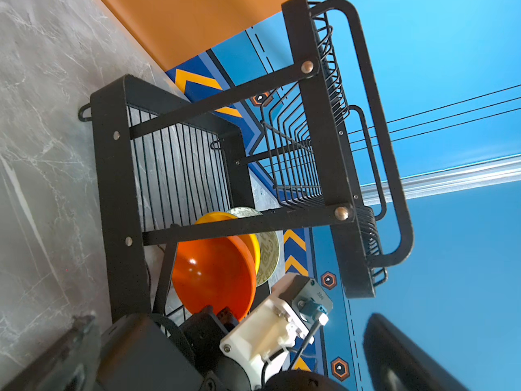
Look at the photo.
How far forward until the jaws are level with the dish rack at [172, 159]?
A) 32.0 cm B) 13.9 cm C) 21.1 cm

A) 32.0 cm

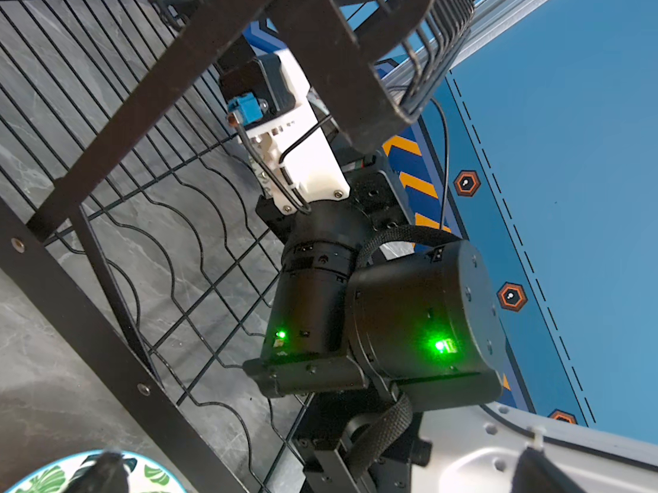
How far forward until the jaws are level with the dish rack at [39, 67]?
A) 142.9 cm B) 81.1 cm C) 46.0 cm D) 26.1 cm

D) 26.1 cm

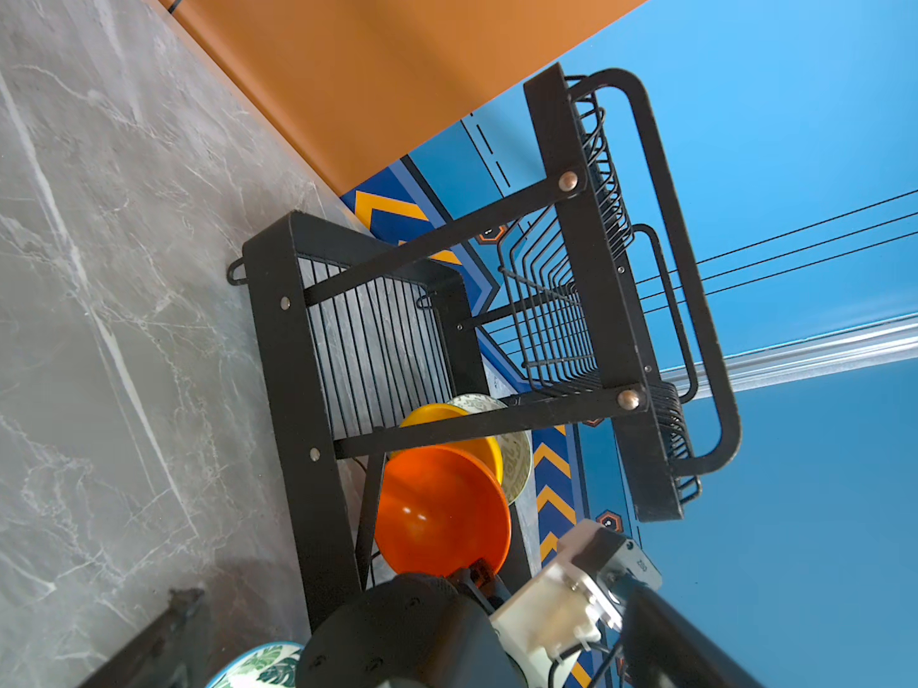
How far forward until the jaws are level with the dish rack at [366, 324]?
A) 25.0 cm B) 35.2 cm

B) 35.2 cm

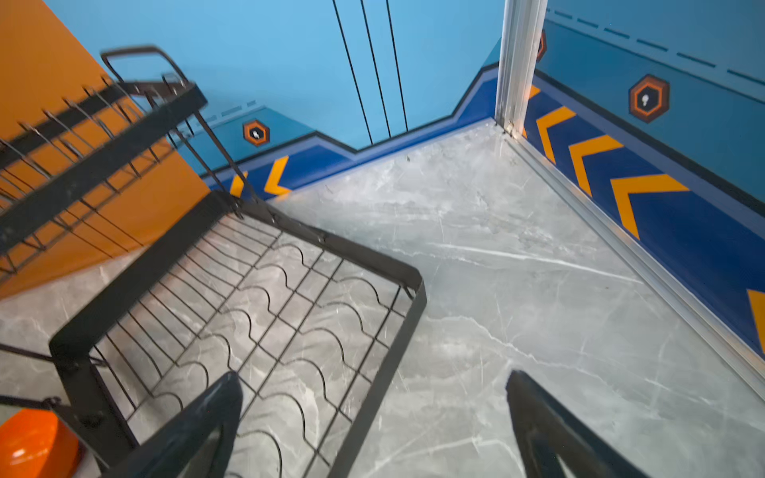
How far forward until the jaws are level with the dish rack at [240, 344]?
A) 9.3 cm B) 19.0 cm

B) 19.0 cm

